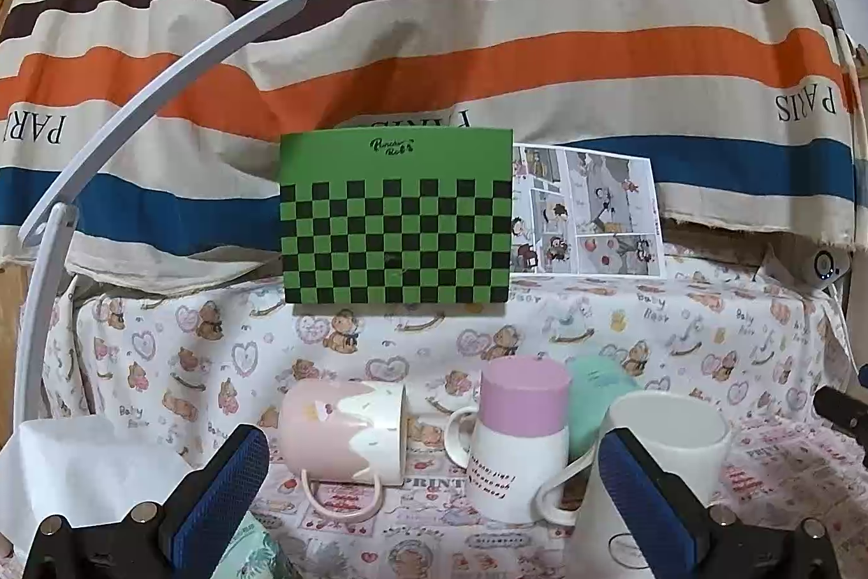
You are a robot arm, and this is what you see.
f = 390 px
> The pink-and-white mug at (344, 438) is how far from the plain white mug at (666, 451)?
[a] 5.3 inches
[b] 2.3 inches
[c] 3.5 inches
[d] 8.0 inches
[d]
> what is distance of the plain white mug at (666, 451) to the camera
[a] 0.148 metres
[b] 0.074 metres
[a]
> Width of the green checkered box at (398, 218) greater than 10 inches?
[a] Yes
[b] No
[b]
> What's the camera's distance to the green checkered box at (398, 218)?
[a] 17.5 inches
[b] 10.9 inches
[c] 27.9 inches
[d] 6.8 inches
[b]
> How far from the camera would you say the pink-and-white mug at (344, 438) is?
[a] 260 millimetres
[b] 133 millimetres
[a]
